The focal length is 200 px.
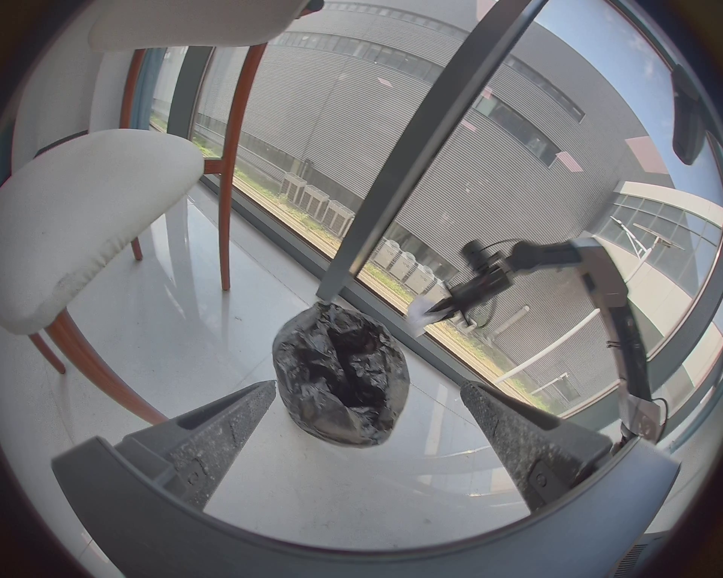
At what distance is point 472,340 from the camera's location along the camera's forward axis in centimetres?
70.8

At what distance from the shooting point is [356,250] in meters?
0.544

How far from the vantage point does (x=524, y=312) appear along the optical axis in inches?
22.97

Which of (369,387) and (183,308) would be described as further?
(183,308)

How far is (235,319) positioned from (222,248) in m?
0.197

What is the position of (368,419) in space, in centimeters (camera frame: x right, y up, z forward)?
(1.1, -18.2, 24.2)

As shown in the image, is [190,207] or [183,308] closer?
[183,308]

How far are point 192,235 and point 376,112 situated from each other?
754mm

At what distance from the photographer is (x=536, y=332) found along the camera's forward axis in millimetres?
587

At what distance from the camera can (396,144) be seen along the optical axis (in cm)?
37.6

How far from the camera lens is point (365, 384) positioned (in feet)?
0.972

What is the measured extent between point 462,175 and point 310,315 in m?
0.558

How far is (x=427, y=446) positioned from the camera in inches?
19.05

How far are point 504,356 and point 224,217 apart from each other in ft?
3.426

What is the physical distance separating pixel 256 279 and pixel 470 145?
0.776 m

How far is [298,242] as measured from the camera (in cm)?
75.5

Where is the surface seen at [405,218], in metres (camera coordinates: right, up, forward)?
(0.145, 0.228, 0.605)

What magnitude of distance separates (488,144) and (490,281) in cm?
41.6

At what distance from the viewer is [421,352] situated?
2.324 feet

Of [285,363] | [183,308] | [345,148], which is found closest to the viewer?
[285,363]

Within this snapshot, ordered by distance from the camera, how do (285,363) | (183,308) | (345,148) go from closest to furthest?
(285,363) → (183,308) → (345,148)

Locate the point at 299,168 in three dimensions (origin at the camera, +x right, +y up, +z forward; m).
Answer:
(-0.235, 0.459, 0.652)

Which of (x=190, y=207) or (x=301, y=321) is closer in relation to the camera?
(x=301, y=321)
